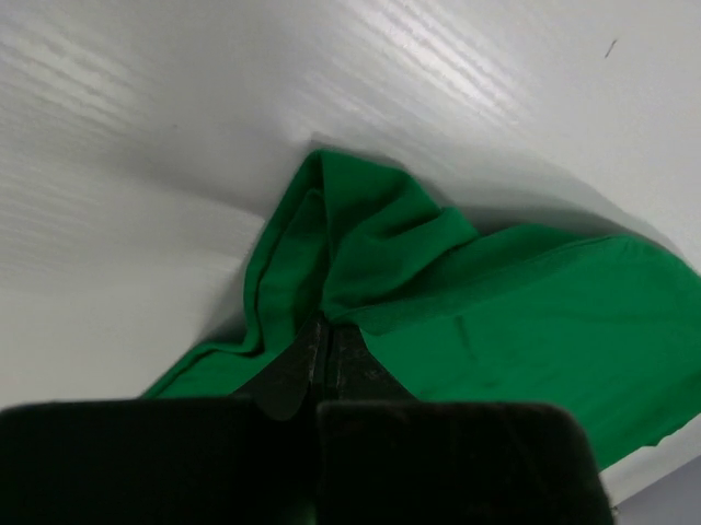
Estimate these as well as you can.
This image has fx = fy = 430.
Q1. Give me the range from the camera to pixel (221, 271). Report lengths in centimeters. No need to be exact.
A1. Approximately 17 centimeters.

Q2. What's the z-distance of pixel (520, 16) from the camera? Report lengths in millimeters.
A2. Approximately 137 millimeters.

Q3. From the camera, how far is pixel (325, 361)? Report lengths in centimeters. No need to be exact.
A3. Approximately 10 centimeters.

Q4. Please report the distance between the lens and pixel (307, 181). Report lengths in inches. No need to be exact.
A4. Approximately 6 inches.

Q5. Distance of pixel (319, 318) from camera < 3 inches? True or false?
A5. False.

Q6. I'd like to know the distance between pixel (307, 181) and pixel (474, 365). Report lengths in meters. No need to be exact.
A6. Approximately 0.19 meters.

